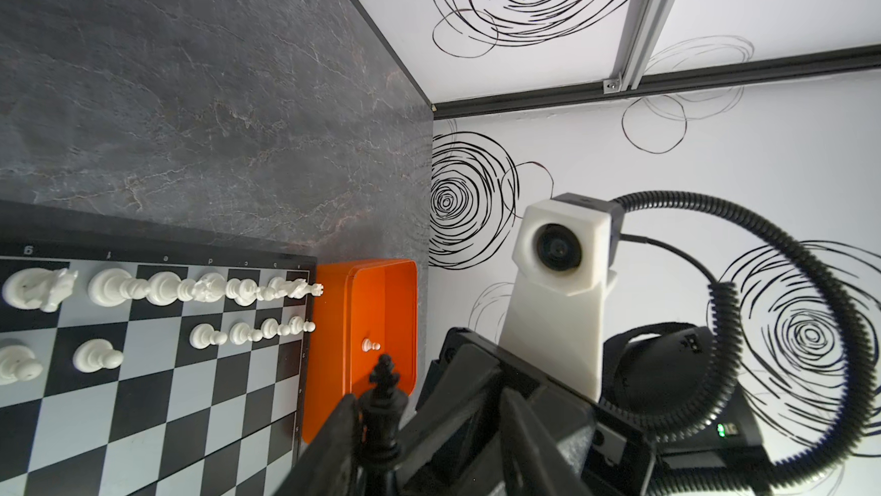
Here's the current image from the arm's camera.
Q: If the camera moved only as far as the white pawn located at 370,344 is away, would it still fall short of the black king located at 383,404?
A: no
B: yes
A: A
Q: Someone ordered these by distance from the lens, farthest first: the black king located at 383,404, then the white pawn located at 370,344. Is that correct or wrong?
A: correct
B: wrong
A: B
